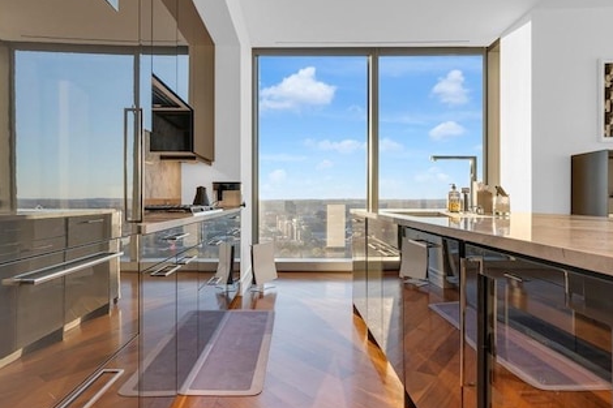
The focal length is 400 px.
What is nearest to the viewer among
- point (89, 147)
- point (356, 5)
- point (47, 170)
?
point (47, 170)

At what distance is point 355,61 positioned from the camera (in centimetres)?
527

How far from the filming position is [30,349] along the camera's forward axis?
0.86 metres

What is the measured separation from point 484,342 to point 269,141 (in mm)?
4429

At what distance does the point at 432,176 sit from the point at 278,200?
206 centimetres

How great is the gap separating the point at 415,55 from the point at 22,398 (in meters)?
5.39

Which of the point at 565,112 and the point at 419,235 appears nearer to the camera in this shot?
the point at 419,235

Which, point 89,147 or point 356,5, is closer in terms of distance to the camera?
point 89,147

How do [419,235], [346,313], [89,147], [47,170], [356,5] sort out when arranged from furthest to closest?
[356,5]
[346,313]
[419,235]
[89,147]
[47,170]

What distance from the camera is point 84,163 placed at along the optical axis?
42.5 inches

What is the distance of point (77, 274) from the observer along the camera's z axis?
1040 mm

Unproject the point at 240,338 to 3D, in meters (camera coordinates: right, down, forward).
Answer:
(-0.45, 0.92, 2.77)

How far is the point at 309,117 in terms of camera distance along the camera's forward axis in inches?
207

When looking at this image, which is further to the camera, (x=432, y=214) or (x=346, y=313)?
(x=346, y=313)

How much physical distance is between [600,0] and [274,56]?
11.8 ft

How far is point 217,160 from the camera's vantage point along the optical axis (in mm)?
4133

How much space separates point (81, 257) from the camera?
1.06 metres

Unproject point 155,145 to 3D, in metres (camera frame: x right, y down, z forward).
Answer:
(-1.18, -0.46, 3.14)

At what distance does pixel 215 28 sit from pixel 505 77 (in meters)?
3.38

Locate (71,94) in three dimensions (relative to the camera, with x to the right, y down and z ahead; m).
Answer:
(-0.59, -0.28, 1.00)

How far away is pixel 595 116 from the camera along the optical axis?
428 cm

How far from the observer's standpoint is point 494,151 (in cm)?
531

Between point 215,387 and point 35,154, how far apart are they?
5.20 feet
